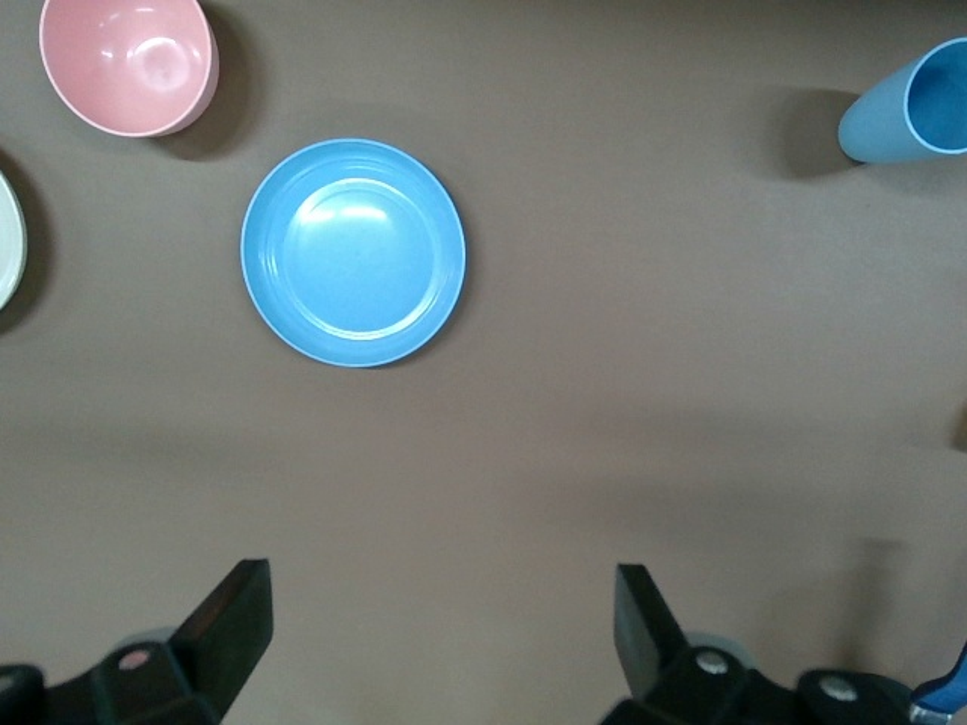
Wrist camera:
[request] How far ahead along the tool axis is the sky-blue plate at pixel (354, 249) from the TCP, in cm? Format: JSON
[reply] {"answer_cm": 38.5}
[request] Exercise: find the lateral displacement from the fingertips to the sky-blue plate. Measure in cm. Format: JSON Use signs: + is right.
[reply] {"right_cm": -10.6}
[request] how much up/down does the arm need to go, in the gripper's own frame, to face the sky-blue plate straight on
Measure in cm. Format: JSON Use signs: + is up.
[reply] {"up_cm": 12.1}
